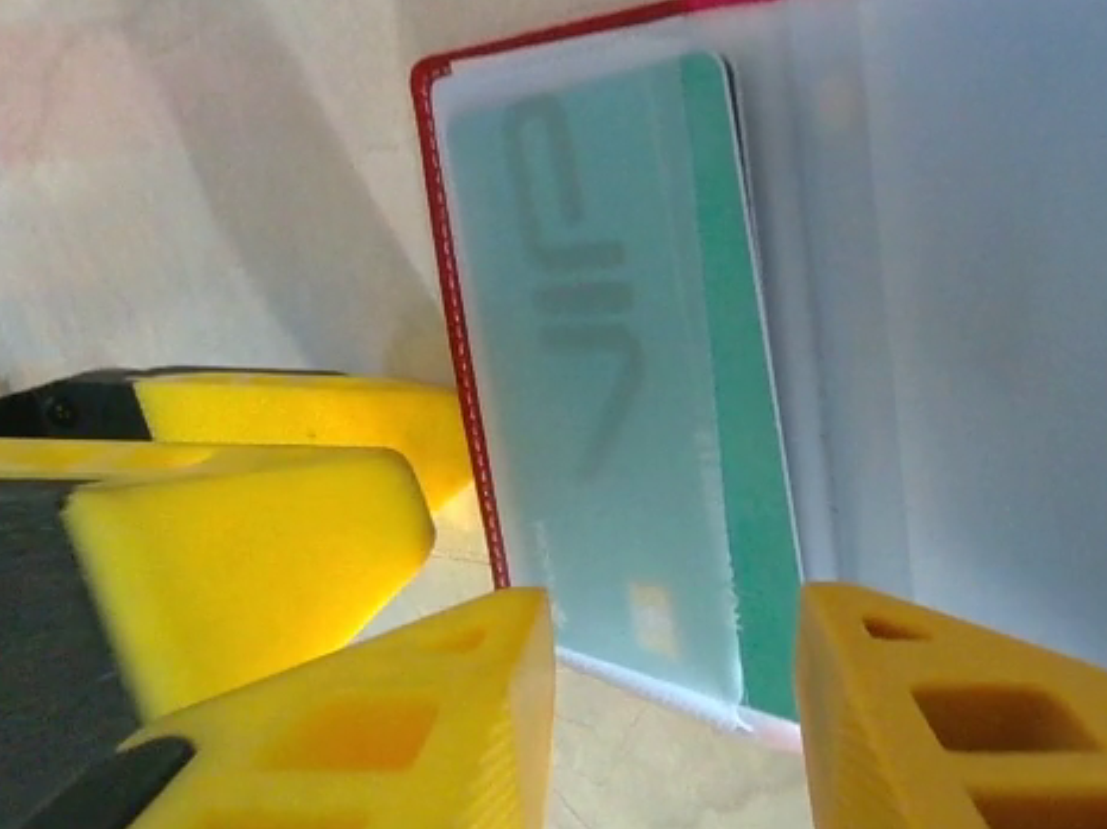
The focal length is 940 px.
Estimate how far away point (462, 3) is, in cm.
15.3
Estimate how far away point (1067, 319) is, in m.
0.098
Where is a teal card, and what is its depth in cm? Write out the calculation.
Position in the image: (611, 305)
Edges: (582, 84), (666, 683)
Apparent size = √((666 − 582)² + (683 − 84)²) = 605 px
Actual size ≈ 9.2 cm
Distance = focal length × actual size ÷ apparent size = 940 × 9.2 ÷ 605 = 14.3 cm
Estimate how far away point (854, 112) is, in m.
0.110
